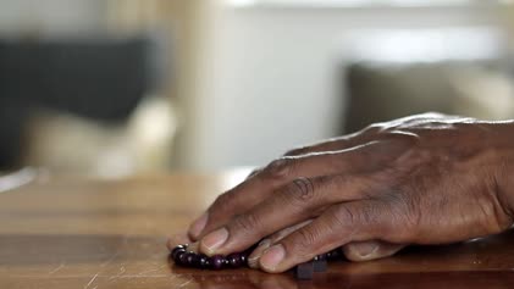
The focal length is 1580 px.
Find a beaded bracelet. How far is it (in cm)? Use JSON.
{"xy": [242, 261], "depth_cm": 77.1}
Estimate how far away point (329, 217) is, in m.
0.775
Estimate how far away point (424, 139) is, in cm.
81.7
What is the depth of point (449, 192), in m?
0.789
